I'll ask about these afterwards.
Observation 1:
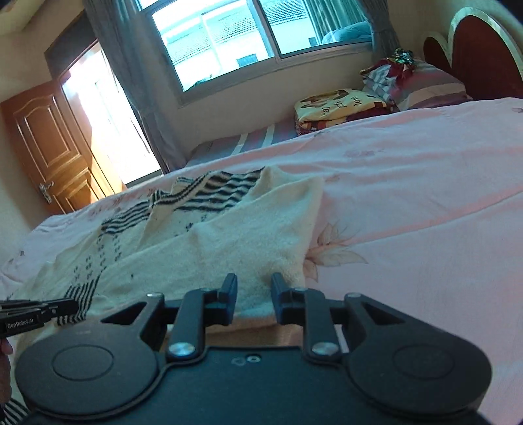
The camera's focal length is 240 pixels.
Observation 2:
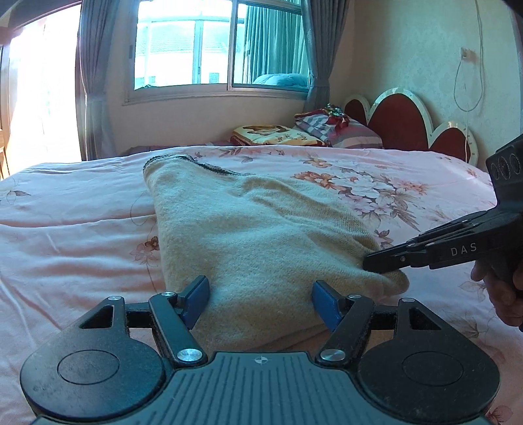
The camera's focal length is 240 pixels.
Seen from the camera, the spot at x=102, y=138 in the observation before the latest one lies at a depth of 232.0 cm.
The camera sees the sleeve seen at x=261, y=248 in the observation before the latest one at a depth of 21.3 cm.
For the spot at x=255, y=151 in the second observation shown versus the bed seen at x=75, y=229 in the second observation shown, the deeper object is the spot at x=255, y=151 in the second observation shown.
